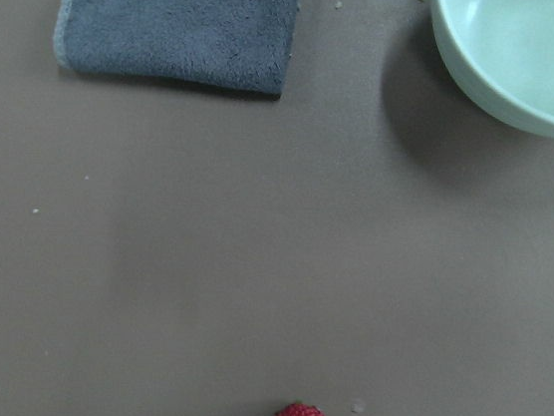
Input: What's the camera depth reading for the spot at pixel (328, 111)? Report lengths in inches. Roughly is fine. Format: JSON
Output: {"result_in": 10}
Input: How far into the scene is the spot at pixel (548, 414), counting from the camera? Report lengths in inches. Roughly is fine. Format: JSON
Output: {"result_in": 9}
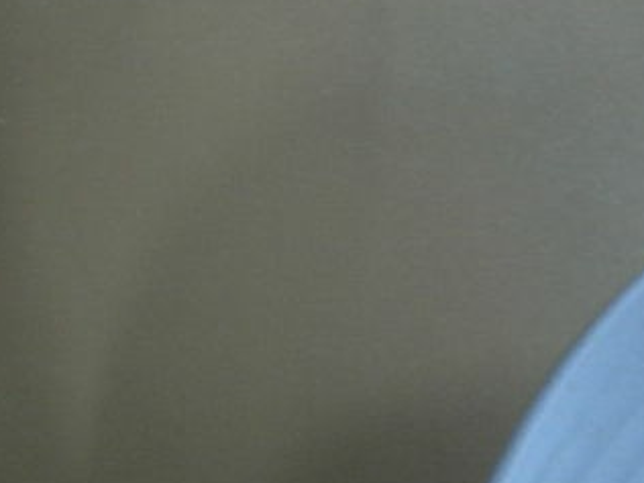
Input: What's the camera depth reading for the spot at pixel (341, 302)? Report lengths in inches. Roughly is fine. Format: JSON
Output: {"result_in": 8}
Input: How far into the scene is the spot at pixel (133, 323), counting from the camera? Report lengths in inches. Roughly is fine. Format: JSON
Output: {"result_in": 8}
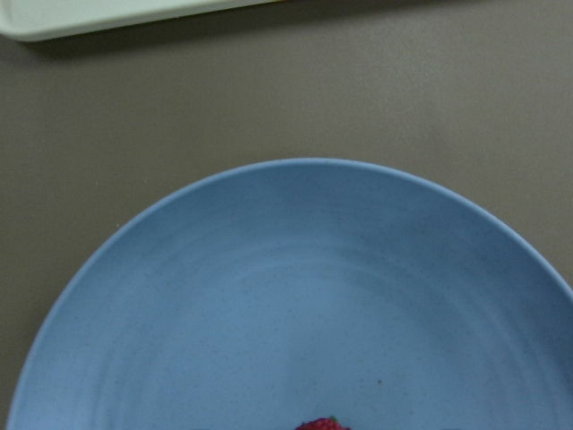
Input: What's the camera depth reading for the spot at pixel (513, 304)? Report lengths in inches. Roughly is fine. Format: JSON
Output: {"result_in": 6}
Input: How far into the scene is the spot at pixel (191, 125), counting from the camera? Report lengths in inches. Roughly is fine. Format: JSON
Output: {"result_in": 8}
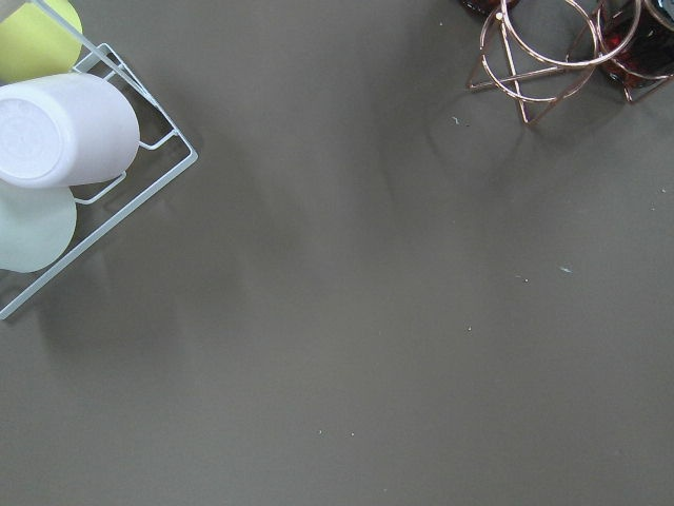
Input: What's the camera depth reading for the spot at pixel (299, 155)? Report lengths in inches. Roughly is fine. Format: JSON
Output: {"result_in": 17}
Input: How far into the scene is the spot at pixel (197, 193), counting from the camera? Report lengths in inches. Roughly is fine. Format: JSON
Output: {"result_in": 17}
